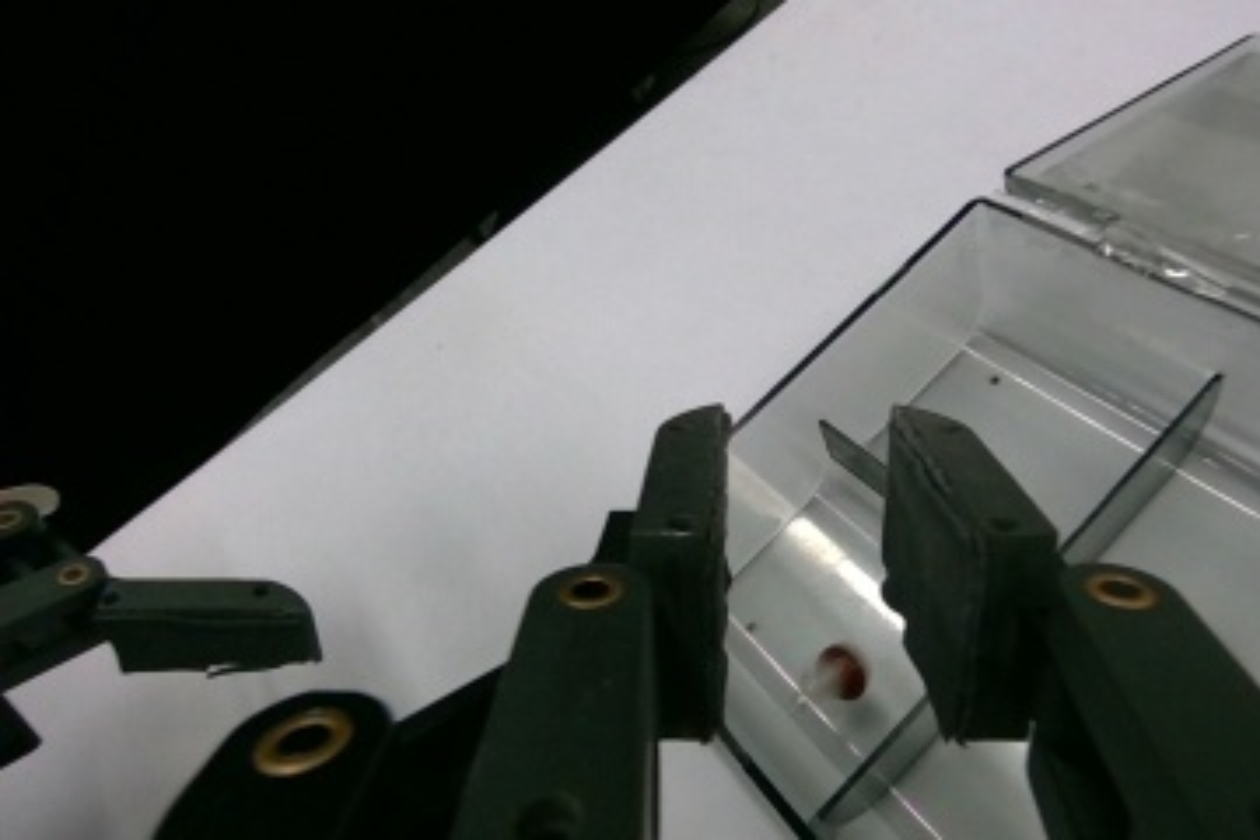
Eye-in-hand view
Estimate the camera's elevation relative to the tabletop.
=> It's 0.171 meters up.
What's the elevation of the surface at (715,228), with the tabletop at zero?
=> Its height is 0.000 meters.
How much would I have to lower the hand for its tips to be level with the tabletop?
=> The tips are 0.077 meters up.
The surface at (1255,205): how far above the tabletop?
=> Its height is 0.033 meters.
